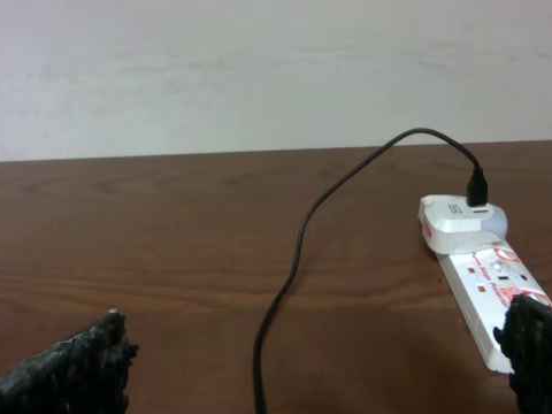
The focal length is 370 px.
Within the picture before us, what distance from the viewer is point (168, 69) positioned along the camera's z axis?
22.78 inches

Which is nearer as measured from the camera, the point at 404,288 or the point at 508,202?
the point at 404,288

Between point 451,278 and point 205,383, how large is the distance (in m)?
0.222

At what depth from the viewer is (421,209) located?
37.5cm

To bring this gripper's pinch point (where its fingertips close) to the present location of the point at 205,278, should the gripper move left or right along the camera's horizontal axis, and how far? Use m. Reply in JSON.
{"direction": "left", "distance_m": 0.076}

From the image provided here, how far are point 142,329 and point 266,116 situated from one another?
1.263ft

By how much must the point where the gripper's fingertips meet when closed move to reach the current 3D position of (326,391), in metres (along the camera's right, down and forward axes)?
(0.028, 0.095, 0.164)

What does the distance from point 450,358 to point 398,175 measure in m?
0.299

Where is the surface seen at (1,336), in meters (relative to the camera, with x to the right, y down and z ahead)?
(-0.234, 0.111, 0.337)

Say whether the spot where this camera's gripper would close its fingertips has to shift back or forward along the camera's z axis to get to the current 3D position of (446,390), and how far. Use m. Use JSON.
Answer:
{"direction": "forward", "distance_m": 0.153}

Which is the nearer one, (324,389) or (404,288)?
(324,389)

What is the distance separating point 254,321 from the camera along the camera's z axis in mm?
320

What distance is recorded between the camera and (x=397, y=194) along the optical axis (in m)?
0.472

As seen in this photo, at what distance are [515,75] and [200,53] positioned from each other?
473mm

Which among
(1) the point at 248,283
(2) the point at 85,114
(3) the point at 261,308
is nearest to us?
(3) the point at 261,308

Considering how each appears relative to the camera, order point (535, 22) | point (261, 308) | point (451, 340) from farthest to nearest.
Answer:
point (535, 22) > point (261, 308) > point (451, 340)

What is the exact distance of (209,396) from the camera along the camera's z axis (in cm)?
26.7

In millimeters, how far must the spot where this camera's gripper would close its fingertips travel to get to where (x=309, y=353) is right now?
208

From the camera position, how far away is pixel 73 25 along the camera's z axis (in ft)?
1.836

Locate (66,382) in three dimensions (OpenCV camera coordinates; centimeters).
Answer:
(-4.1, 3.4, 7.6)

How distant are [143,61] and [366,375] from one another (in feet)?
1.747

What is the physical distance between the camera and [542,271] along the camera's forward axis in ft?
1.083

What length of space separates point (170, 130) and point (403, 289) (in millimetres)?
461

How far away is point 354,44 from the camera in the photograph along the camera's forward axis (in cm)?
53.3

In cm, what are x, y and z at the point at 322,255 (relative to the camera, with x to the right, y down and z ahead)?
(4.9, 5.1, 38.6)

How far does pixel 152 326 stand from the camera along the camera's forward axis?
329 mm

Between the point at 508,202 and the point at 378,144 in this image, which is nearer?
the point at 508,202
